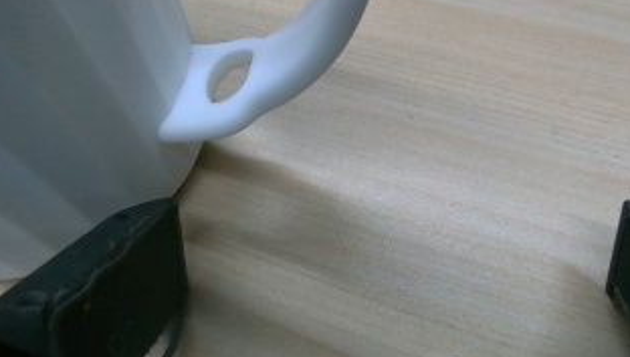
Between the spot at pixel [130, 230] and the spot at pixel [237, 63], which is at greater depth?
the spot at pixel [237, 63]

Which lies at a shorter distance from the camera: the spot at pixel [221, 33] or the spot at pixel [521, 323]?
the spot at pixel [521, 323]

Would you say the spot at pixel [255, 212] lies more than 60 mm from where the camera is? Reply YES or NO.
YES

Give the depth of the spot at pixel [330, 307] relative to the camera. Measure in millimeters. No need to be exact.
94 mm

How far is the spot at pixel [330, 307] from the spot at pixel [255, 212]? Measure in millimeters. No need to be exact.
30 mm

